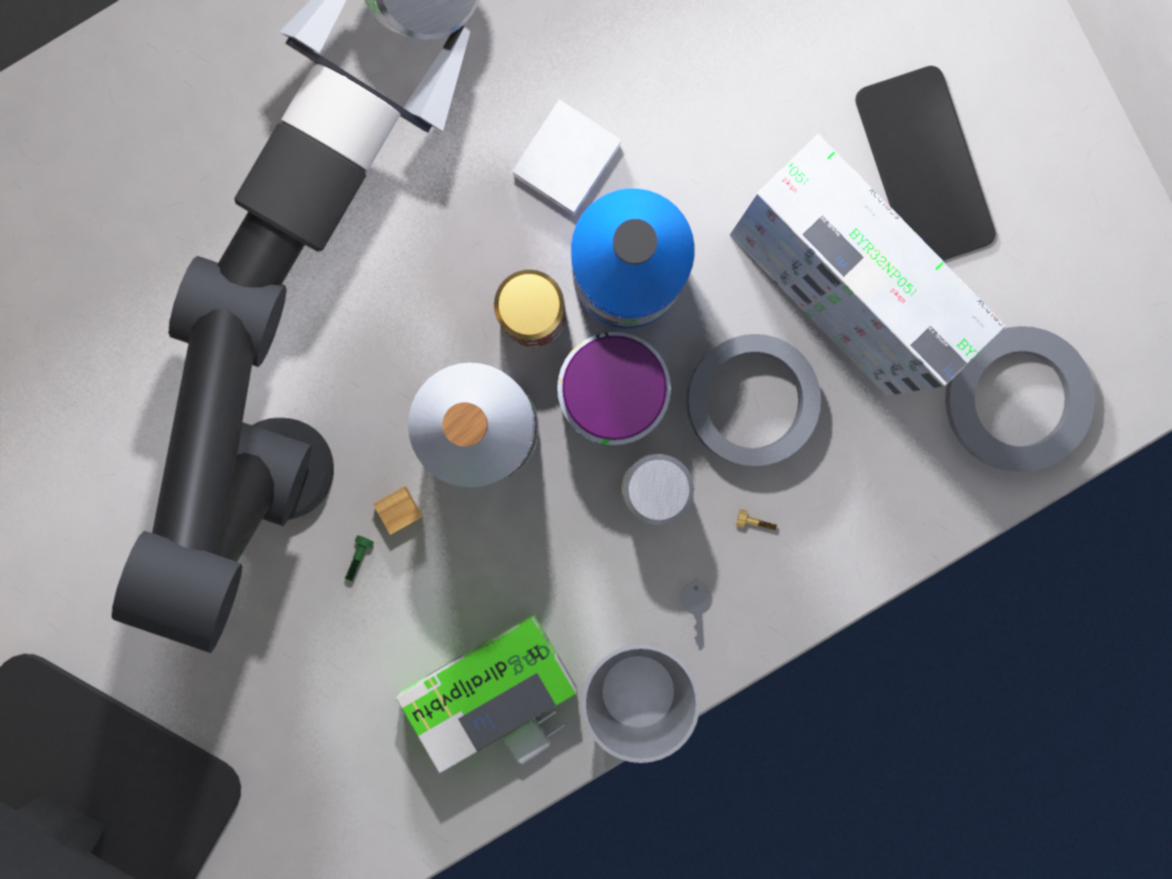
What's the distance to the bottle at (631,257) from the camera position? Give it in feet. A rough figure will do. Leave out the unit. 5
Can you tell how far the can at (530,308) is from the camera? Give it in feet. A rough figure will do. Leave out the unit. 6
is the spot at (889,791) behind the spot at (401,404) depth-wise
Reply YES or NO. YES
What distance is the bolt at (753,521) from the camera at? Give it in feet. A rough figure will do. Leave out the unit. 6
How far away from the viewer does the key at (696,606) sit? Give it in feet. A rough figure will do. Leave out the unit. 6
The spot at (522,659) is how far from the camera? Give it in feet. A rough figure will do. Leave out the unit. 6
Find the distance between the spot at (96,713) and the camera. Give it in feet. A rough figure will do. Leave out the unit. 6
